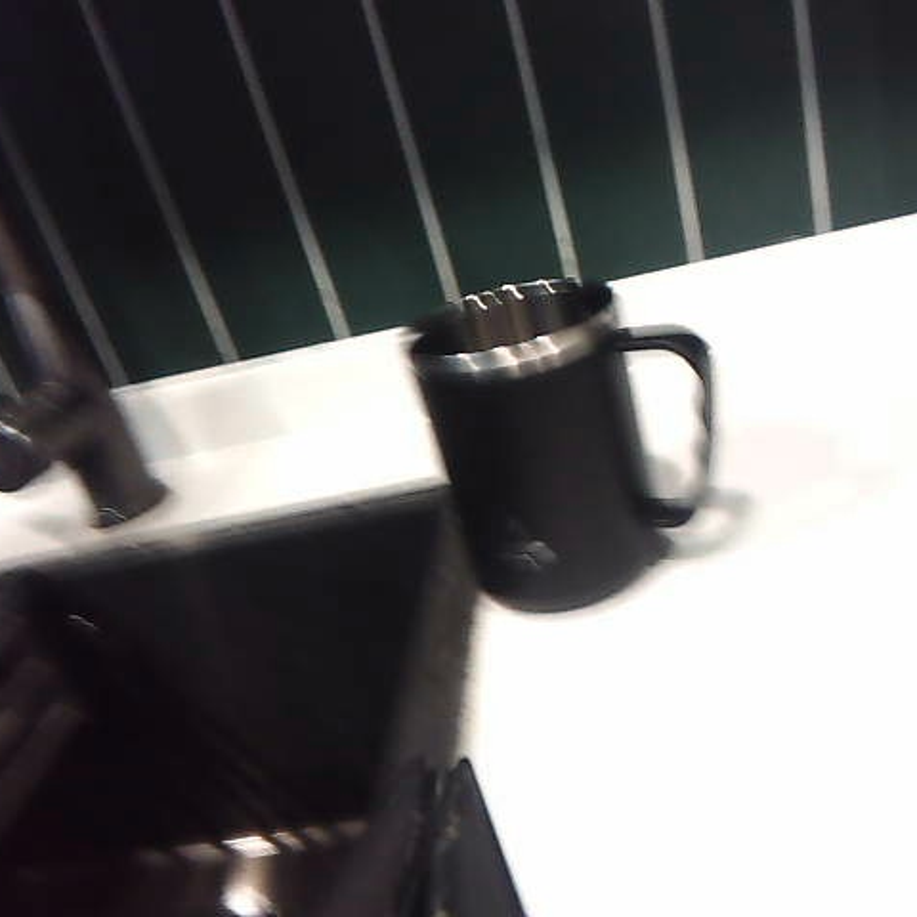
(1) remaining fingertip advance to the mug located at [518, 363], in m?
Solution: around 0.21 meters
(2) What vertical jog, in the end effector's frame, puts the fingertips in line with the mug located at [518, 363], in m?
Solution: down: 0.05 meters
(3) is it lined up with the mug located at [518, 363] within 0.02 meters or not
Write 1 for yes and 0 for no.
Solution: 0
